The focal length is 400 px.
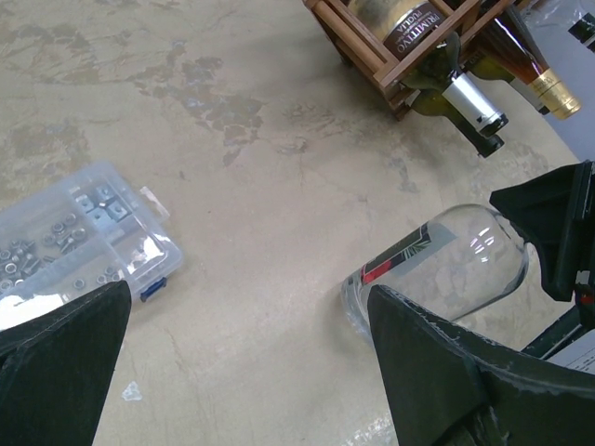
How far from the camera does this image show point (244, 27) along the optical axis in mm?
587

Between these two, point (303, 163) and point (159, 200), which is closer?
point (159, 200)

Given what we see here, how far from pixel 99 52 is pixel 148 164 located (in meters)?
0.17

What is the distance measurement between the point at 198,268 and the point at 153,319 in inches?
2.67

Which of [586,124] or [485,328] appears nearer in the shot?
[485,328]

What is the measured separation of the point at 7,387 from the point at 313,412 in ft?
1.21

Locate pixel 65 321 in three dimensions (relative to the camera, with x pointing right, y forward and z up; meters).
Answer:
(-0.059, 0.098, -0.025)

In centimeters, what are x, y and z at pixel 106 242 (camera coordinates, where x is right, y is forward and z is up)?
(-17.7, 35.8, -1.8)

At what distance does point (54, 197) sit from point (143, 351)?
16.8cm

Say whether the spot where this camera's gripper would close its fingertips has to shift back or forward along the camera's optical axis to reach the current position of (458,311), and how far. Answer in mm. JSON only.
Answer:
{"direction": "forward", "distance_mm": 189}

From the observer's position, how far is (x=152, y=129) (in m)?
0.47

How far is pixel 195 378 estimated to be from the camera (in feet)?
1.23

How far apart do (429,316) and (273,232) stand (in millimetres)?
362

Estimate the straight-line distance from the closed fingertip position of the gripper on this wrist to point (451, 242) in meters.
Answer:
0.24

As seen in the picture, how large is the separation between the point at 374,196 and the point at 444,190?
0.12m

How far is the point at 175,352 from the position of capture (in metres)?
0.38

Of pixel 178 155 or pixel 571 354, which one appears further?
pixel 178 155

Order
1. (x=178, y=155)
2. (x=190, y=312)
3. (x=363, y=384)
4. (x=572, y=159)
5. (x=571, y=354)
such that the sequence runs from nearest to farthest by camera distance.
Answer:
(x=571, y=354) → (x=190, y=312) → (x=363, y=384) → (x=178, y=155) → (x=572, y=159)

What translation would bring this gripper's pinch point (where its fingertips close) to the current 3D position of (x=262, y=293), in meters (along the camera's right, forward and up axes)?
(-0.020, 0.284, -0.051)

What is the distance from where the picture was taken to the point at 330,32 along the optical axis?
1.533 ft

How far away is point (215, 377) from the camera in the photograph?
381 millimetres

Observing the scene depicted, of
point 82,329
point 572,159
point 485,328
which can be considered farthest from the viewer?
point 572,159

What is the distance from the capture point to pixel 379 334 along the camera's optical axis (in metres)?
0.13

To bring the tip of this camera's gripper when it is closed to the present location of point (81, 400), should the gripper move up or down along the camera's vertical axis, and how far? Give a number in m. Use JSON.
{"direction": "down", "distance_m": 0.023}

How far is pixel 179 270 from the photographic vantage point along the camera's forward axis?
1.347ft

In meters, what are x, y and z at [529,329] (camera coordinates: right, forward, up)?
(0.294, 0.529, -0.136)

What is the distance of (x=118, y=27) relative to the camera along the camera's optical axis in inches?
20.26
